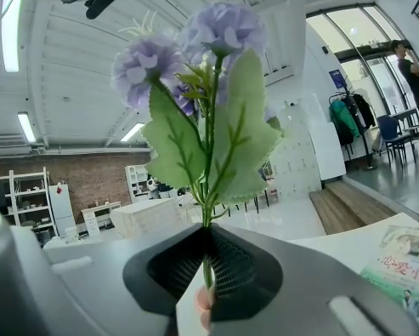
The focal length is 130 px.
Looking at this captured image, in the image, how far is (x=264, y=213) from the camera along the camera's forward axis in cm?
220.2

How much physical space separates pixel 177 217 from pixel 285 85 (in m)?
3.612

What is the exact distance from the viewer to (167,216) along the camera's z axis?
4.961 ft

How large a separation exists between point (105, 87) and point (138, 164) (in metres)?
3.195

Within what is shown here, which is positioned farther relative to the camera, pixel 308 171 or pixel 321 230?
pixel 308 171

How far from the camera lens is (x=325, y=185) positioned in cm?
198.9

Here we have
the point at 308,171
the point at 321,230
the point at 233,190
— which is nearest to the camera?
the point at 233,190

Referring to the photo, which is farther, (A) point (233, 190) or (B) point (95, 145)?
(B) point (95, 145)

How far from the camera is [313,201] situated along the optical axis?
1.793 m

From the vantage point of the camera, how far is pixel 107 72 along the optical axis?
4.730ft

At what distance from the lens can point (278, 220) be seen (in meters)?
1.793

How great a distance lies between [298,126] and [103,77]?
367.4 centimetres

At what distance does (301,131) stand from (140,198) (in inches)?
199.81

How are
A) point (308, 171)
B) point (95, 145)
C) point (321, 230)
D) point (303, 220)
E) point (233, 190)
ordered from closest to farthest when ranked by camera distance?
point (233, 190)
point (321, 230)
point (303, 220)
point (308, 171)
point (95, 145)

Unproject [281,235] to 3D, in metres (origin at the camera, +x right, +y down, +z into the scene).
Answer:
(0.927, 0.873, 1.434)

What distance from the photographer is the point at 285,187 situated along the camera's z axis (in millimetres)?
2397

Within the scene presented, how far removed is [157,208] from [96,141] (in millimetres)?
3904

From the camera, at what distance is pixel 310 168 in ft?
6.958

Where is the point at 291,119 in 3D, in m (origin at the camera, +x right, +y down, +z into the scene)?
(1.653, -0.958, 2.217)

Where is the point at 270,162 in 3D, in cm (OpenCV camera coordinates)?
(125.6, -10.0, 253.2)

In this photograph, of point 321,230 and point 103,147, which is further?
point 103,147

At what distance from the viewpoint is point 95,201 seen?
322.3cm

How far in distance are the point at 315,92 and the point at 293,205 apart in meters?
2.540
